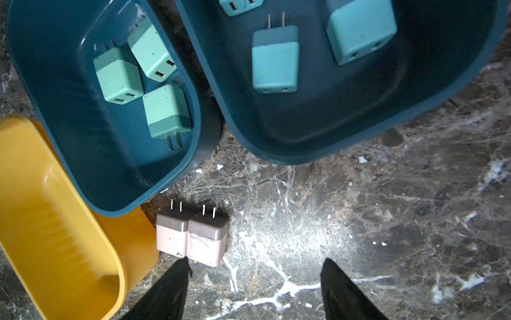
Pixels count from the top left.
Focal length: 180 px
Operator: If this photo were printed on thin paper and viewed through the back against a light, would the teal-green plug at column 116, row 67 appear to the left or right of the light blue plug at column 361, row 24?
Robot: Right.
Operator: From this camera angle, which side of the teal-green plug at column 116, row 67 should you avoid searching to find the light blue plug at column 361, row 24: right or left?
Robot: Left.
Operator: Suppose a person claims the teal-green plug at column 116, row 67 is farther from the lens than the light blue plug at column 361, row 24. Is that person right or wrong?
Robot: Right.
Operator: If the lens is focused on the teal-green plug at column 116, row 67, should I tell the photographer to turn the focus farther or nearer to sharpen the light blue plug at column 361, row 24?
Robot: Nearer.
